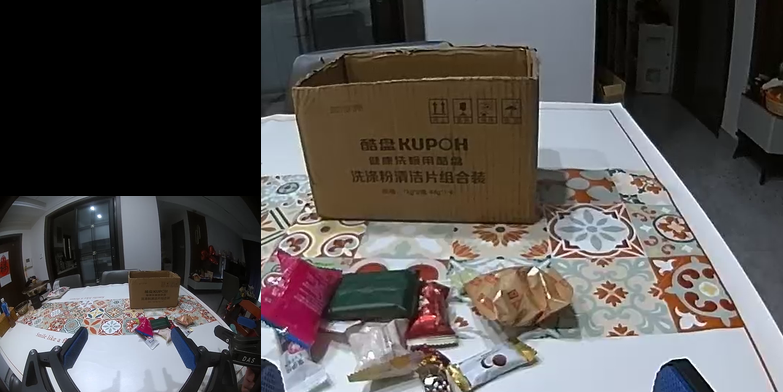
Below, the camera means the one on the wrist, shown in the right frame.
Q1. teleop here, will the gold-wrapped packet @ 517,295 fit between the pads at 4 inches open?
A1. yep

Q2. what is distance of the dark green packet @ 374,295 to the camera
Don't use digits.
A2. thirteen inches

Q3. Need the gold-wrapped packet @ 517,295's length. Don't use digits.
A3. three inches

